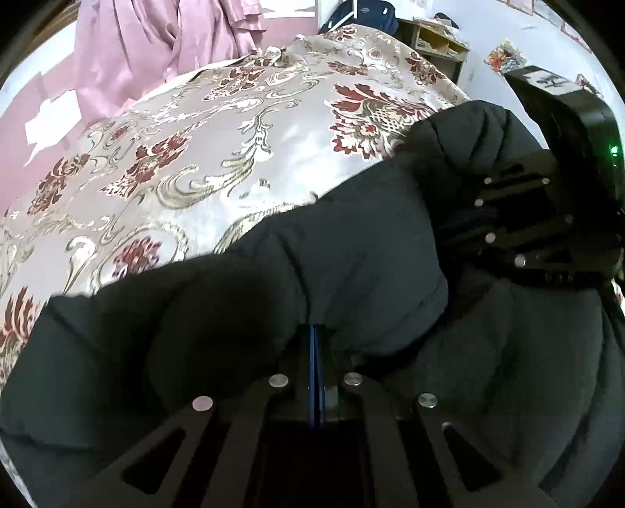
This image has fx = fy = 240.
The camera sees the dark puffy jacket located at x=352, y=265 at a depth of 0.108 metres.
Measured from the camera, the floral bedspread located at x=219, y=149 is 0.185 metres away.
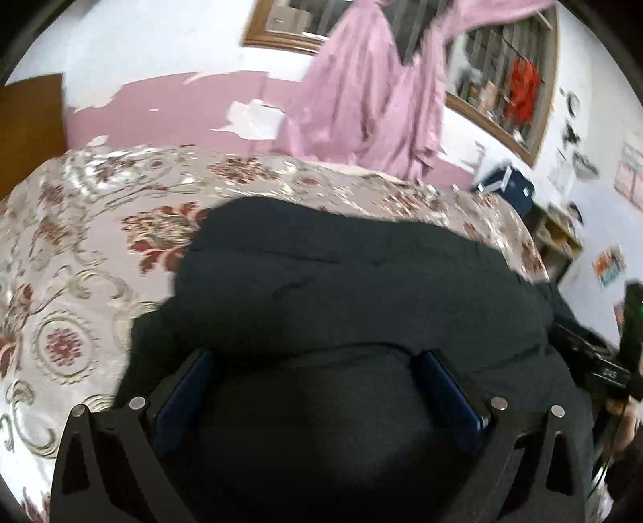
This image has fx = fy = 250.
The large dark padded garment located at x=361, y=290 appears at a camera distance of 0.134 metres.
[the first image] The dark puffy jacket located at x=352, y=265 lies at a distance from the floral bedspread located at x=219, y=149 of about 0.165 metres.
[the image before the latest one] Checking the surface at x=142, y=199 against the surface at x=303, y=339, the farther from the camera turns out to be the surface at x=142, y=199.
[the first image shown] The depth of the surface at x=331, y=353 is 0.089 metres.
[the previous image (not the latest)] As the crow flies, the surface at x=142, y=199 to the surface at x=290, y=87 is 0.218 metres.
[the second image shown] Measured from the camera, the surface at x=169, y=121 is 0.691 metres away.
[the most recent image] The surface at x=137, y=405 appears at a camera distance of 0.060 metres.
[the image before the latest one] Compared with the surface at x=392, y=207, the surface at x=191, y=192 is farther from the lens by 0.040 metres.
